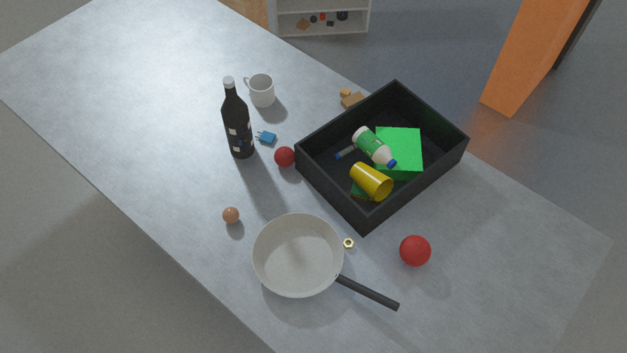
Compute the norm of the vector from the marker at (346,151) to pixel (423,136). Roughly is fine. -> 26 cm
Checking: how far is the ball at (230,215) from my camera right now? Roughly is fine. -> 129 cm
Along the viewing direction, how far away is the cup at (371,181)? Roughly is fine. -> 128 cm
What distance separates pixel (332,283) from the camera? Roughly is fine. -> 119 cm
